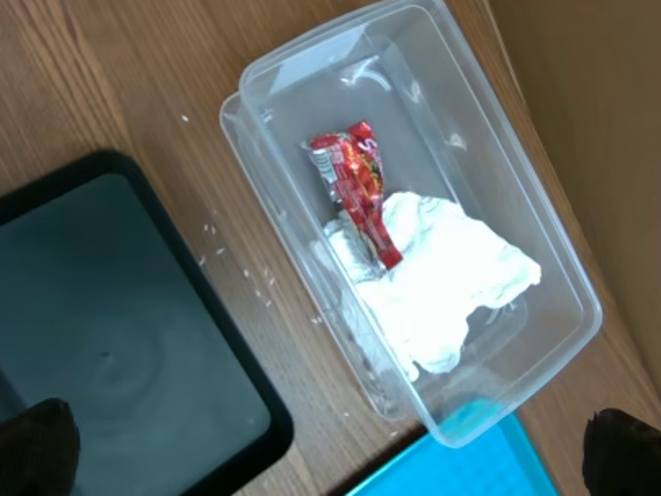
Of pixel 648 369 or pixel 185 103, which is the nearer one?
pixel 185 103

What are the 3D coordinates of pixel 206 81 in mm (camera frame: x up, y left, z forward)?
(144, 106, 456)

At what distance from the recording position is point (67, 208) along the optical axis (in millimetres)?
410

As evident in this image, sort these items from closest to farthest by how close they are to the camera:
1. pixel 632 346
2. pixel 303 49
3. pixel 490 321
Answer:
pixel 303 49
pixel 490 321
pixel 632 346

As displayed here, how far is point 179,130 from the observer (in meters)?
0.445

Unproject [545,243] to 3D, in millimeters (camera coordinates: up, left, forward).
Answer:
(4, -186, 456)

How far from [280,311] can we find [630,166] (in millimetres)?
356

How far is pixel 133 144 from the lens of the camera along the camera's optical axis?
1.419 feet

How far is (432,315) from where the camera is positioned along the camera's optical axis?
1.553ft

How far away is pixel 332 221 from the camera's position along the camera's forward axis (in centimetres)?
46.4

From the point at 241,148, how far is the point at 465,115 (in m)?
0.196

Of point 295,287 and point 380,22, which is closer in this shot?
point 380,22

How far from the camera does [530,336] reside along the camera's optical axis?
0.498m

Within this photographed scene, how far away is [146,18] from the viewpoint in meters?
0.443

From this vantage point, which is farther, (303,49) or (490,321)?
(490,321)

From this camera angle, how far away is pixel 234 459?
437mm

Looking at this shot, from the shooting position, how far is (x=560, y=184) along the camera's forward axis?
0.581 metres

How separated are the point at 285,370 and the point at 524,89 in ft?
1.283

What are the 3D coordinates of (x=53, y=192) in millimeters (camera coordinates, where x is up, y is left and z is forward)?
(43, 212, 407)

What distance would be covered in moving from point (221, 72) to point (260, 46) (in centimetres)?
4.5

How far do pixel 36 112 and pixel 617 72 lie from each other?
0.493 m

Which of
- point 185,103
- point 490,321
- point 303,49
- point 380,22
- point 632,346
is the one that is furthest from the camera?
point 632,346

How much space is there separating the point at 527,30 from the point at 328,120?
237 millimetres
